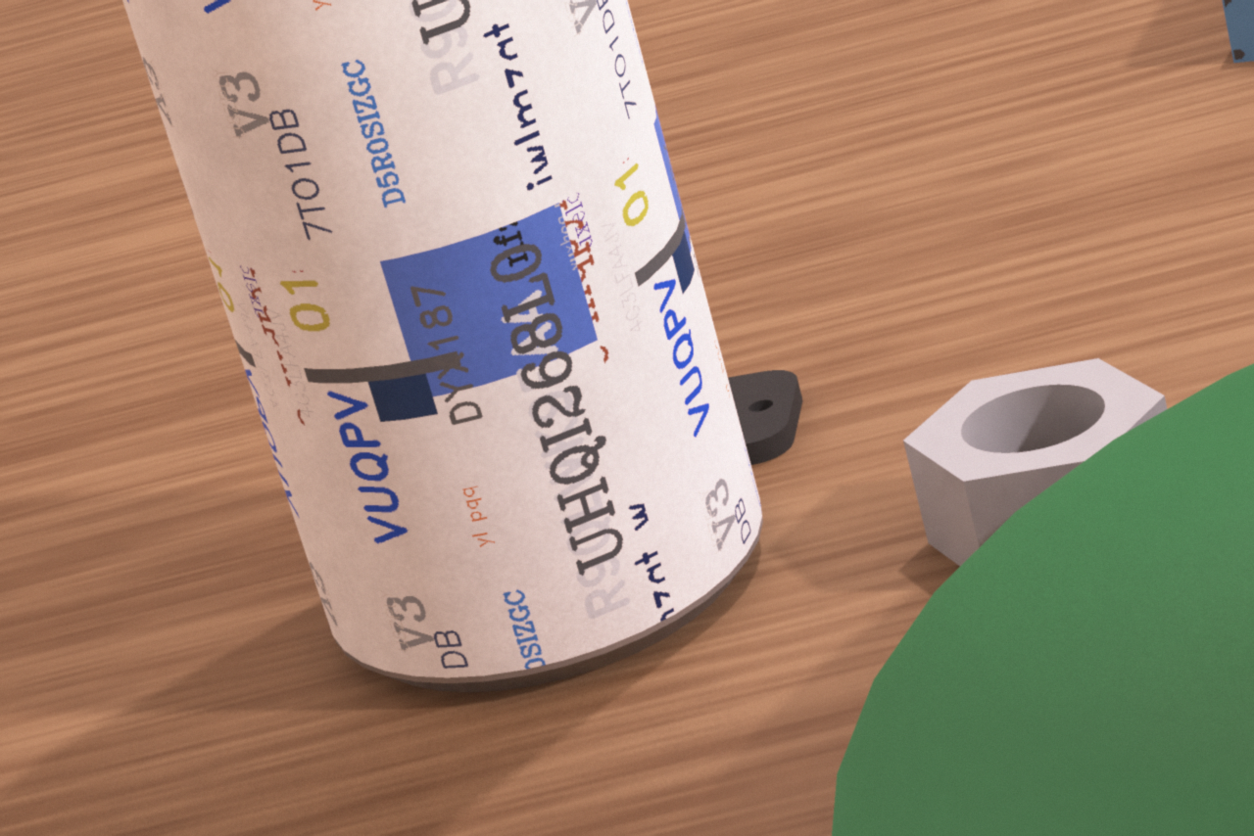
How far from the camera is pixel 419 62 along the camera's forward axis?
1.398 feet

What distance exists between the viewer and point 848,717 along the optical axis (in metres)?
0.437

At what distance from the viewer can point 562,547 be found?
1.492ft

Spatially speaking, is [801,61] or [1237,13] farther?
[801,61]

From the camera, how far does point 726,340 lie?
56.1 centimetres

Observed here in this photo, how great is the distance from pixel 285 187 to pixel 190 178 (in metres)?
0.021

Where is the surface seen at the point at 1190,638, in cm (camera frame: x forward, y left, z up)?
(41.1, -7.0, -2.7)

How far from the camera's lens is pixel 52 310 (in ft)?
2.167

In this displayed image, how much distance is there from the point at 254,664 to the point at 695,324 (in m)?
0.088

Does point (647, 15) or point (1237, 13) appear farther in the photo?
point (647, 15)

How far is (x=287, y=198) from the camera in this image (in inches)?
17.18

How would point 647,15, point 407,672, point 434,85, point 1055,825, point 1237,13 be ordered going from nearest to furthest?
1. point 1055,825
2. point 434,85
3. point 407,672
4. point 1237,13
5. point 647,15

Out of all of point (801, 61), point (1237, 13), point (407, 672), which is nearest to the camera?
point (407, 672)

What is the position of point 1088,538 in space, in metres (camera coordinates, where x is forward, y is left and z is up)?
(0.426, -0.059, -0.016)

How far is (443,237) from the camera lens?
1.428ft

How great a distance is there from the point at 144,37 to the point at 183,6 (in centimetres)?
1.4

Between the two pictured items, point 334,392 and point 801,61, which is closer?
point 334,392

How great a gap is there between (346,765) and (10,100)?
0.383 meters

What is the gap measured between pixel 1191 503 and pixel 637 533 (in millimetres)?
77

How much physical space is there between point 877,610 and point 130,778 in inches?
4.28

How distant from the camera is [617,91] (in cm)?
44.7

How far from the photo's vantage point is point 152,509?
558mm

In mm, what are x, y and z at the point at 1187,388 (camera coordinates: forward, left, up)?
(500, -84, 4)
